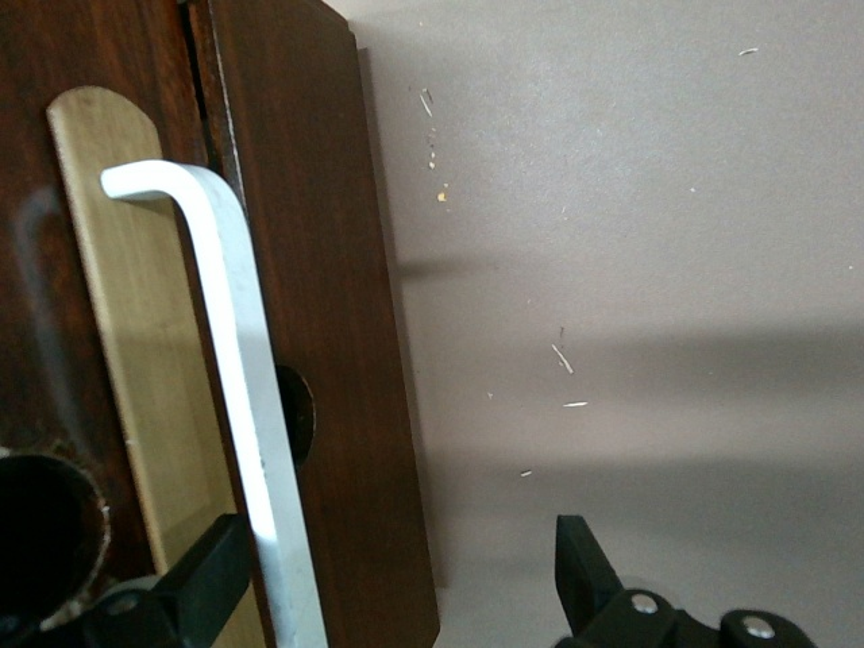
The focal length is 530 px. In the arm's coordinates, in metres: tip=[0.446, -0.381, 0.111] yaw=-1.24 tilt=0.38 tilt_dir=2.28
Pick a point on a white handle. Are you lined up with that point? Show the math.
White handle: pixel (208, 203)
Spot straight below the gripper: (495, 400)
Offset right in the picture ~ -0.031 m
Offset up in the picture ~ 0.101 m
Picture right, in the arm's axes = (cos(yaw), sin(yaw)) = (cos(-1.24), sin(-1.24)) = (0.325, -0.946)
Picture up, in the arm's axes = (-sin(yaw), cos(yaw)) = (0.946, 0.325)
Move = offset right * picture right + offset up * picture up = -0.031 * (0.325, -0.946) + 0.101 * (0.946, 0.325) = (0.085, 0.062) m
Goal = tip + move = (0.446, -0.381) + (0.085, 0.062) = (0.531, -0.319) m
Length of the move = sqrt(0.085**2 + 0.062**2) = 0.105 m
Lined up (within 0.02 m)? 0.105 >= 0.02, so no
